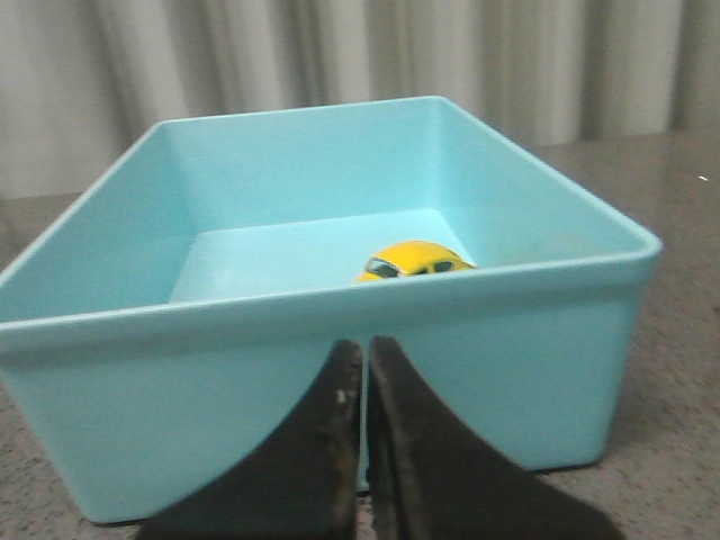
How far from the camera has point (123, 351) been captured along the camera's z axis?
0.185 meters

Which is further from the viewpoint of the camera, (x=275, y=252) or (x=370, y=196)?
(x=370, y=196)

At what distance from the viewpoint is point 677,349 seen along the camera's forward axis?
30.9cm

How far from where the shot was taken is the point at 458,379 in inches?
8.11

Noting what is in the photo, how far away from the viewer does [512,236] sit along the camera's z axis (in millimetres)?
325

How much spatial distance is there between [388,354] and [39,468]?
0.241m

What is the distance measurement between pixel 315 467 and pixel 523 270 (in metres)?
0.136

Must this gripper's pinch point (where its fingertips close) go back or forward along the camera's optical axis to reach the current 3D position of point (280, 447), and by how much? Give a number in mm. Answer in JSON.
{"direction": "back", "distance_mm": 46}

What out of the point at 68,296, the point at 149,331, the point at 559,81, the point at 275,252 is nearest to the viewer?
the point at 149,331

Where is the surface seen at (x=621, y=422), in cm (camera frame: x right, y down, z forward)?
(12.1, 8.1, 26.0)

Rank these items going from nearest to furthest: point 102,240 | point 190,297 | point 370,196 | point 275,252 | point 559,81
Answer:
point 102,240, point 190,297, point 275,252, point 370,196, point 559,81

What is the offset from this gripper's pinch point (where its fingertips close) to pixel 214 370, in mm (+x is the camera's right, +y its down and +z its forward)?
(-50, 10, 77)

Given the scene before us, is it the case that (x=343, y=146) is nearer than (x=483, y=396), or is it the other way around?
(x=483, y=396)

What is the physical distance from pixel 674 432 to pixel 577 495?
0.063 metres

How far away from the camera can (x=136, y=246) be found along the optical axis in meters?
0.338

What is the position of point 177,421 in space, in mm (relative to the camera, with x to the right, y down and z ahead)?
(-66, 63, 202)

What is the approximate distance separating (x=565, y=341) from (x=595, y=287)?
0.023 metres

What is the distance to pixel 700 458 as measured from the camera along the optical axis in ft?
0.784

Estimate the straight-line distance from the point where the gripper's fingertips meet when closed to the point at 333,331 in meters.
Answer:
0.074

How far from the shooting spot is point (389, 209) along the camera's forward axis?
1.619 ft

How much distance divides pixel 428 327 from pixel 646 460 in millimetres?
126

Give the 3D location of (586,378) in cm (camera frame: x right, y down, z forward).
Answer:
(8.6, 5.0, 21.3)

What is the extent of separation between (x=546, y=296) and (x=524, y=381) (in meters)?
0.038

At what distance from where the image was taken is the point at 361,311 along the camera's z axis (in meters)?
0.187

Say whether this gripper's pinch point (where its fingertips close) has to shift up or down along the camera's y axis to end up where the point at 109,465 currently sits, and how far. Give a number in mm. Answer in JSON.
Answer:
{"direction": "down", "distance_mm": 48}

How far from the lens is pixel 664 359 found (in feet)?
0.986

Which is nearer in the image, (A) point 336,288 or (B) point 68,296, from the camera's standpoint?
(A) point 336,288
